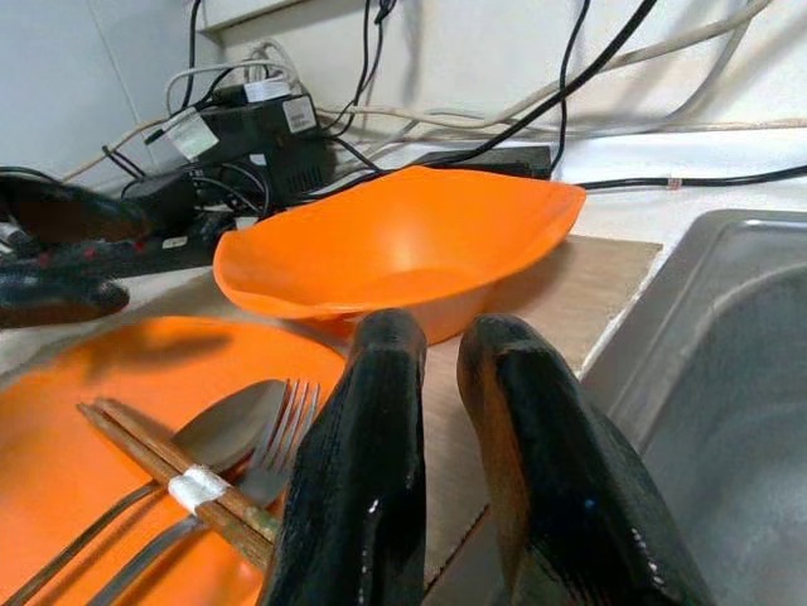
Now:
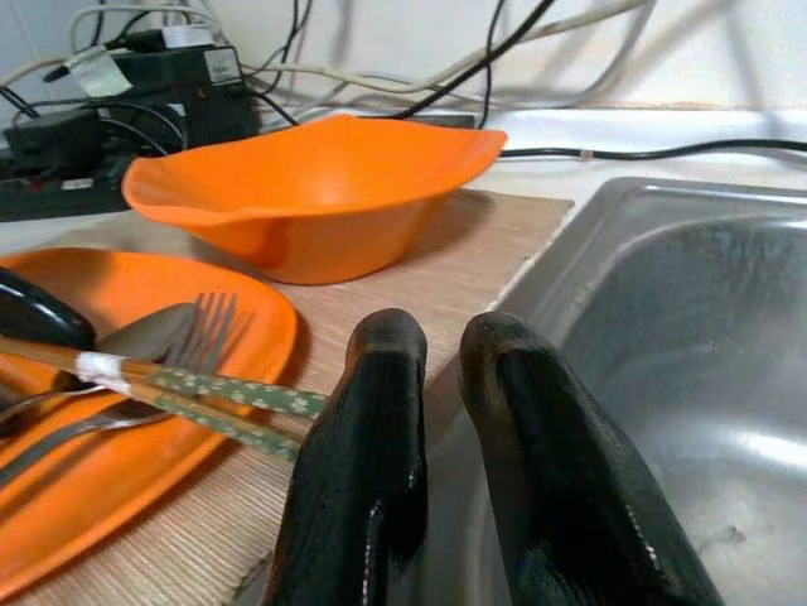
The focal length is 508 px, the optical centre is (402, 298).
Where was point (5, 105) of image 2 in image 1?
[114, 167]
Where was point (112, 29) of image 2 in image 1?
[201, 89]
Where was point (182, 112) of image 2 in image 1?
[263, 162]
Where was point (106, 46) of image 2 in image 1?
[196, 107]
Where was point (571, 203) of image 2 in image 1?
[660, 247]
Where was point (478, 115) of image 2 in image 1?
[554, 145]
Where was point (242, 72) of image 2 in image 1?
[317, 116]
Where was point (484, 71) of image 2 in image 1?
[559, 105]
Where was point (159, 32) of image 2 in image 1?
[241, 88]
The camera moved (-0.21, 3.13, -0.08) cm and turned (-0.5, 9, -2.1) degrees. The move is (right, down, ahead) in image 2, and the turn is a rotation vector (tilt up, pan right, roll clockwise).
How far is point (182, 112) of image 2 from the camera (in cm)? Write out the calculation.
In image 1: (263, 162)
Lens distortion: small
With the camera's turn undone = (263, 162) rotated by (0.5, -9, 2.1) degrees = (178, 142)
Parallax in y = 142 - 112 = 30 px
Pixels from centre = 142 - 298 = -156 px
Depth = (focal length × move down - pixels from centre × move ahead) / parallax = (508 × 3.13 - (-156) × (-0.08)) / 30 = (1590.04 - 12.48) / 30 = 1577.56 / 30 = 52.6 cm
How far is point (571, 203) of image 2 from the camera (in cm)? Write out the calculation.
In image 1: (660, 247)
Lens distortion: small
With the camera's turn undone = (660, 247) rotated by (0.5, -9, 2.1) degrees = (568, 253)
Parallax in y = 253 - 203 = 50 px
Pixels from centre = 253 - 298 = -45 px
Depth = (focal length × move down - pixels from centre × move ahead) / parallax = (508 × 3.13 - (-45) × (-0.08)) / 50 = (1590.04 - 3.6) / 50 = 1586.44 / 50 = 31.7 cm
